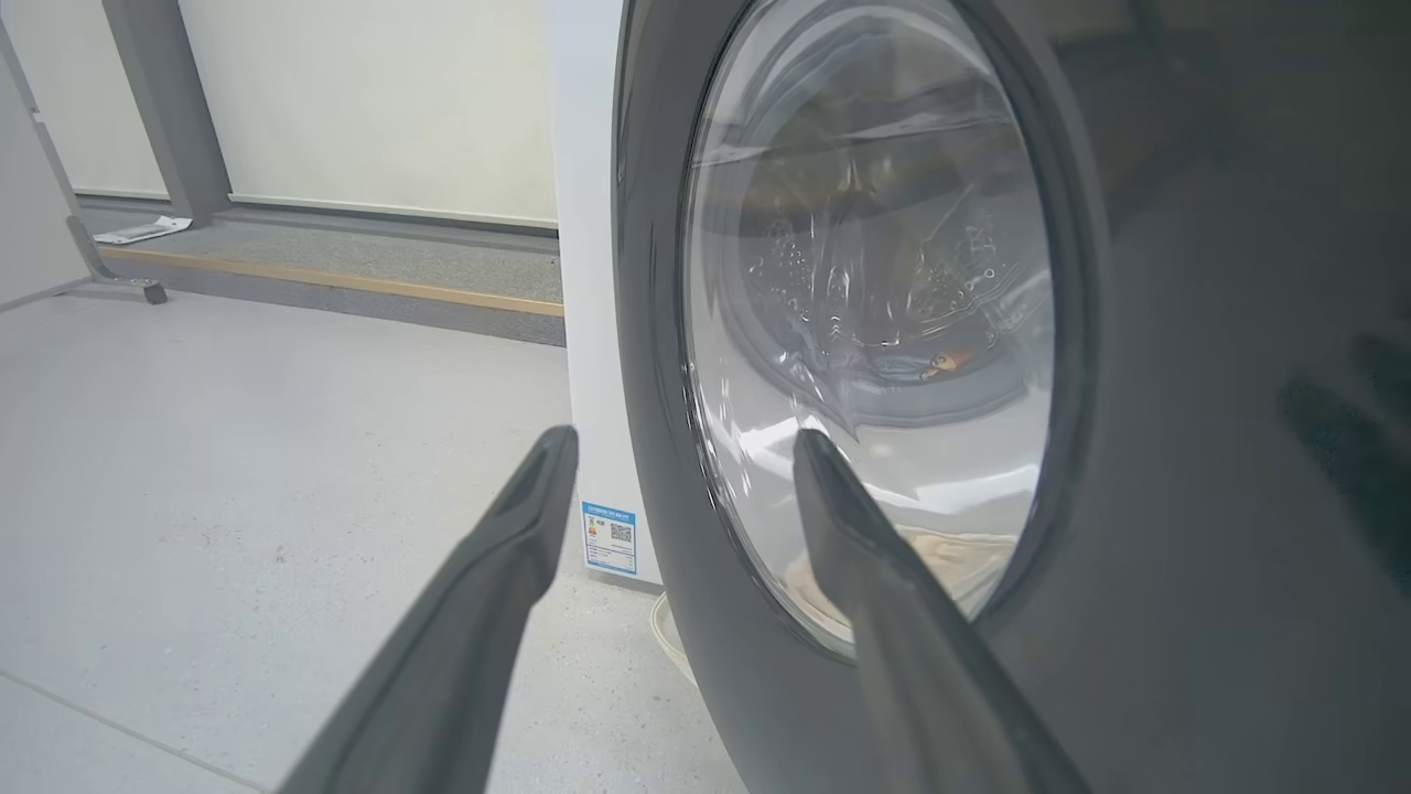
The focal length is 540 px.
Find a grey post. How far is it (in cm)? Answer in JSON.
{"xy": [167, 110], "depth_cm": 134.1}
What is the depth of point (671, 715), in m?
0.60
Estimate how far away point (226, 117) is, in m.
1.43
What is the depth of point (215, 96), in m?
1.40
